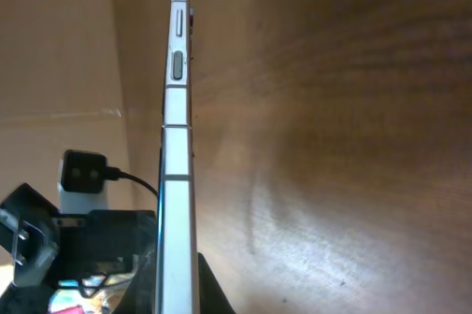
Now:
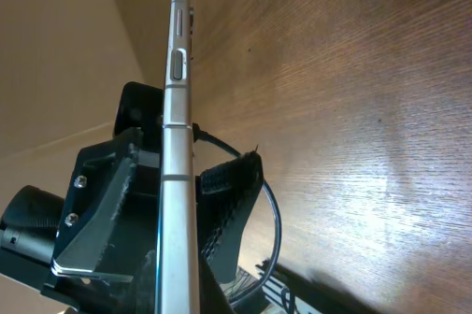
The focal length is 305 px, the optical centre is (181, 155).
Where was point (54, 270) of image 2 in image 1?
moved
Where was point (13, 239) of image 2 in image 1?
moved
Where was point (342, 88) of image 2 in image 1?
[235, 172]
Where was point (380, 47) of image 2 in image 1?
[254, 161]
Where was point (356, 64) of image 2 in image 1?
[243, 163]
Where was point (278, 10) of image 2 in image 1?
[214, 105]
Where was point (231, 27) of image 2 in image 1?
hidden
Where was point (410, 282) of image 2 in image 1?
[246, 299]
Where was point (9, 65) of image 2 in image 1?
out of view
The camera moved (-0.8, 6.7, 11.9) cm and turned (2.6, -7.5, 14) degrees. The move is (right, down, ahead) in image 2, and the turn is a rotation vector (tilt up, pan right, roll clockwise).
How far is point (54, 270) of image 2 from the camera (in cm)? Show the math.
Same point in image 1: it moved, so can't triangulate
Depth ≈ 15.3 cm
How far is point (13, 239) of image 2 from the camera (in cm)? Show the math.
Same point in image 1: it moved, so can't triangulate
Depth ≈ 23.2 cm
